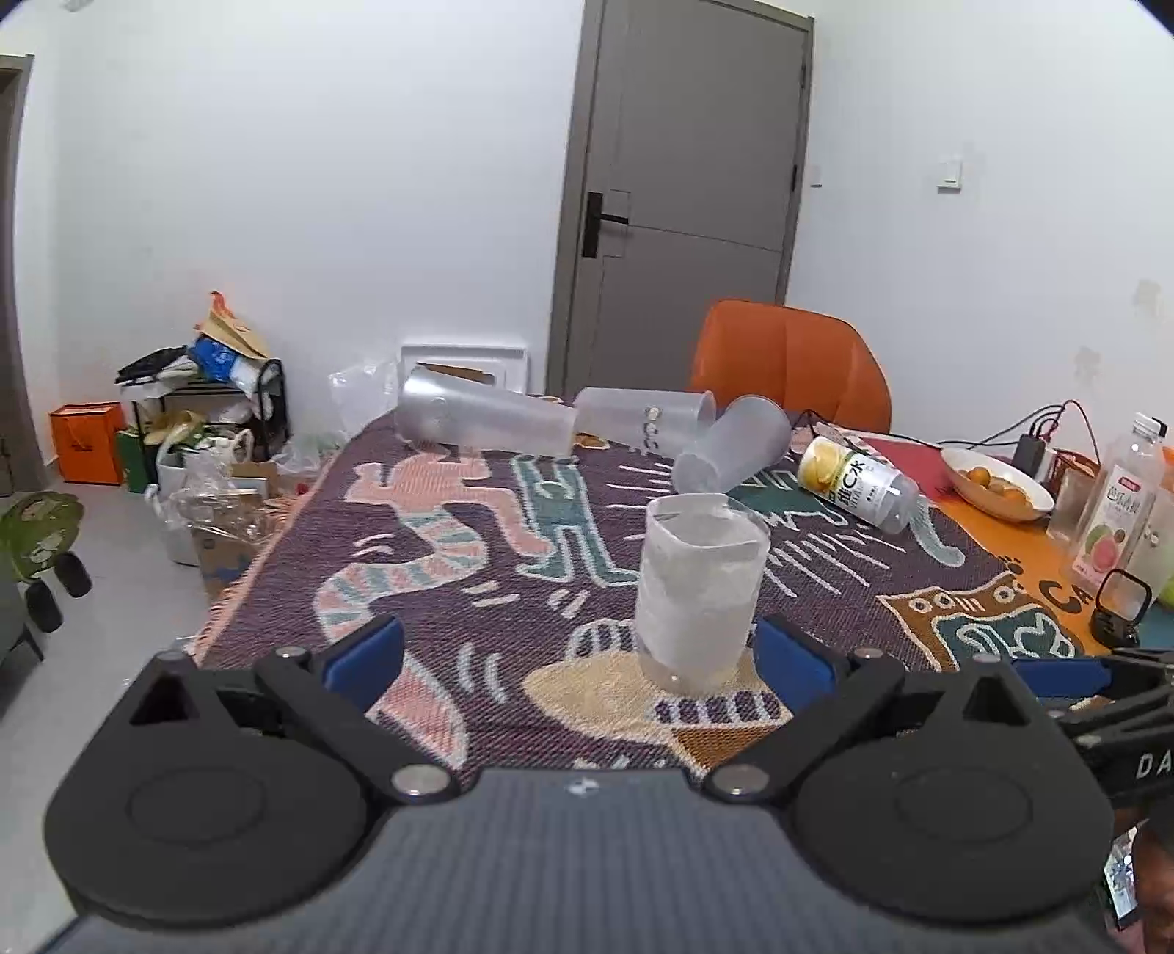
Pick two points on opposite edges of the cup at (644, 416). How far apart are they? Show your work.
Actual size ≈ 6.3 cm
Opposite edges: (643, 449), (645, 390)
Apparent size = √((645 − 643)² + (449 − 390)²) = 59 px
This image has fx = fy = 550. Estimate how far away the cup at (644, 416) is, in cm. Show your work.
Distance = focal length × actual size / apparent size = 550 × 6.3 / 59 = 58.7 cm
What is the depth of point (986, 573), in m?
0.411
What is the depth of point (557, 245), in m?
1.692
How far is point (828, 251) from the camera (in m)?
1.552
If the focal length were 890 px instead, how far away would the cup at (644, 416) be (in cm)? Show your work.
Distance = focal length × actual size / apparent size = 890 × 6.3 / 59 = 95.0 cm
